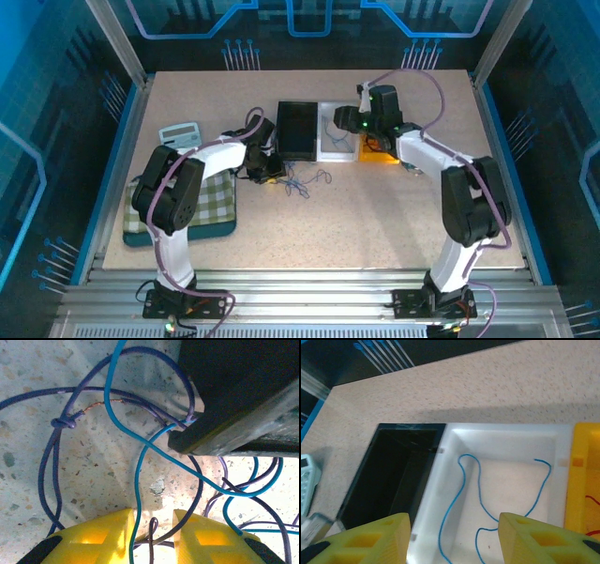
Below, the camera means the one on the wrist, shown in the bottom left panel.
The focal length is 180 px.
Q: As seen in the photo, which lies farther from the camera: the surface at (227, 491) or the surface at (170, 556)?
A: the surface at (170, 556)
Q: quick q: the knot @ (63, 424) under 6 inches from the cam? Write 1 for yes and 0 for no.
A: 1
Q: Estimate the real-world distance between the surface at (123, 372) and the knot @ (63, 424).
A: 1.2 inches
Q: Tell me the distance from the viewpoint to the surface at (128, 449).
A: 3.2 inches
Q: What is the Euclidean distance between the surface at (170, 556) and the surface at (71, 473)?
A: 3.2 inches
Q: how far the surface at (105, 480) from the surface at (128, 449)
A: 0.7 inches
